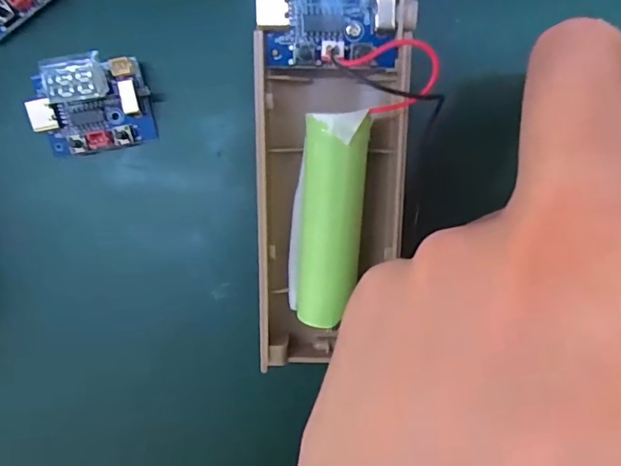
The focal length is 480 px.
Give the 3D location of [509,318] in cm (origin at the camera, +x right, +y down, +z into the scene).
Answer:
(3.1, 1.3, 7.4)

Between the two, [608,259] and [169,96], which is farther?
[169,96]

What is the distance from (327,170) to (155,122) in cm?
5.5

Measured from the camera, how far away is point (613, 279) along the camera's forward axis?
6.9cm

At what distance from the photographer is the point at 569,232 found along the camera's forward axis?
0.245 feet

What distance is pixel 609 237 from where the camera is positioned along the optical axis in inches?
2.85

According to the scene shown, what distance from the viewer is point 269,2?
10.4 centimetres

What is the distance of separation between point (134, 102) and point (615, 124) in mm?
108

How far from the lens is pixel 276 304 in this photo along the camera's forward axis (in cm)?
12.2

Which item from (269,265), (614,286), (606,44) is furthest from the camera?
(269,265)

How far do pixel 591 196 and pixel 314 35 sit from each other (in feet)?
0.215

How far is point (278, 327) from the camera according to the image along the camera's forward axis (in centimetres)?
12.3

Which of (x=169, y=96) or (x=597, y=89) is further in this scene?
(x=169, y=96)

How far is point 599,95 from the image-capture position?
8.5 cm

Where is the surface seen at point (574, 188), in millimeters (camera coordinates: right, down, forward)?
(42, -7, 78)

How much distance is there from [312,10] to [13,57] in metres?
0.087

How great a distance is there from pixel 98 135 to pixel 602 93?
116mm

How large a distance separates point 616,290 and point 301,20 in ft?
0.263

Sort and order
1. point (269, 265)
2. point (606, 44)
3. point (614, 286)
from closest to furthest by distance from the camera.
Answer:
point (614, 286) < point (606, 44) < point (269, 265)

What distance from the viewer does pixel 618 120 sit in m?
0.083

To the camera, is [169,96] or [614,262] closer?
[614,262]

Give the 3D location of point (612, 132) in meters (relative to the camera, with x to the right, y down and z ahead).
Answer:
(0.051, -0.017, 0.082)

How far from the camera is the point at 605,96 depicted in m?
0.085
